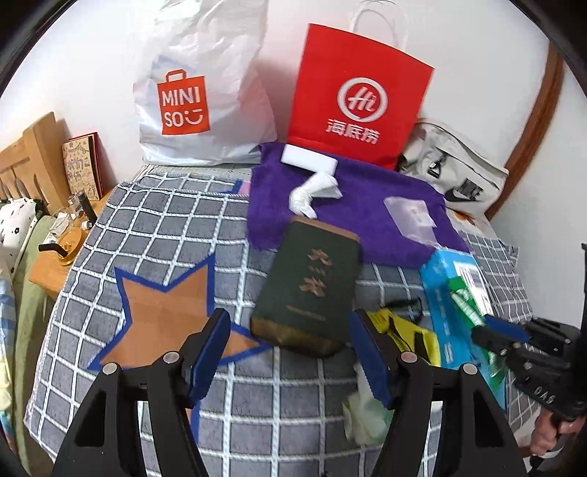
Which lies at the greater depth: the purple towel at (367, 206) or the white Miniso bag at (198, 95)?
purple towel

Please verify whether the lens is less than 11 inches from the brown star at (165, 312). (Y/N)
Y

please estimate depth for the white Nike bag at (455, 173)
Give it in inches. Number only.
14.6

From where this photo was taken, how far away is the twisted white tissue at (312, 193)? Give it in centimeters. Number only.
29.6

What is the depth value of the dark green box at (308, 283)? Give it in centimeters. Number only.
18.4

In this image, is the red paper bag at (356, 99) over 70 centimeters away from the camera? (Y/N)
N

